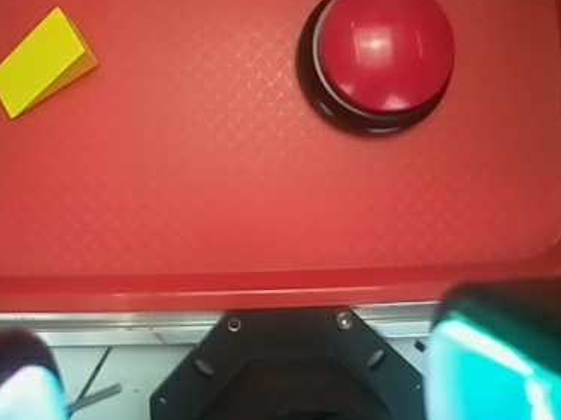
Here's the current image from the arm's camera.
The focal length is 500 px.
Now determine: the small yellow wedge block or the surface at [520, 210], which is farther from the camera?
the surface at [520, 210]
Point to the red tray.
[247, 237]
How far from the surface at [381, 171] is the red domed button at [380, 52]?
about 7 cm
